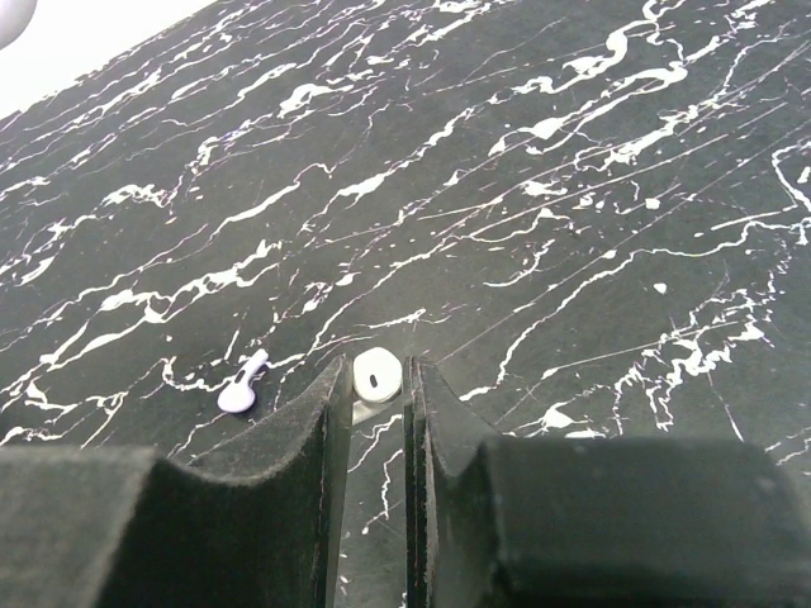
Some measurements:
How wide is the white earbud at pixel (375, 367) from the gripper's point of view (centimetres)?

1.4 cm

